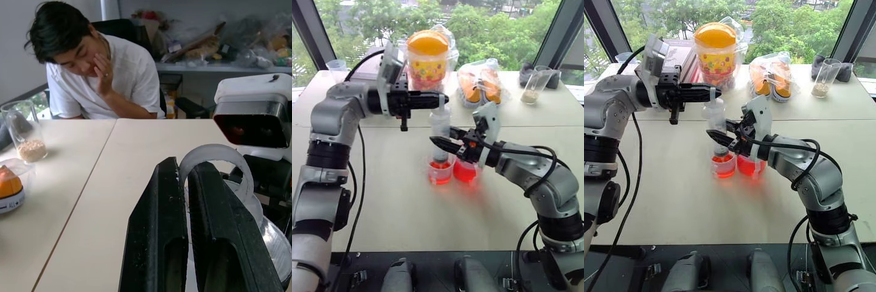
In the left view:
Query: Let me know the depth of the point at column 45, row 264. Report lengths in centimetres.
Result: Around 31.8 centimetres.
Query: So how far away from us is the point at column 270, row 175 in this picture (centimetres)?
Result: 15.8 centimetres, roughly.
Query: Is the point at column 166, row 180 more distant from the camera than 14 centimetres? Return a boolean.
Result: false
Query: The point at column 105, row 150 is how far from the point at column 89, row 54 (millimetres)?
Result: About 437 millimetres apart.
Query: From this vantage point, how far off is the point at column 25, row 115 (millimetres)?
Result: Looks like 507 millimetres.
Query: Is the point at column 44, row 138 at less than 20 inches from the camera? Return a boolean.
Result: false
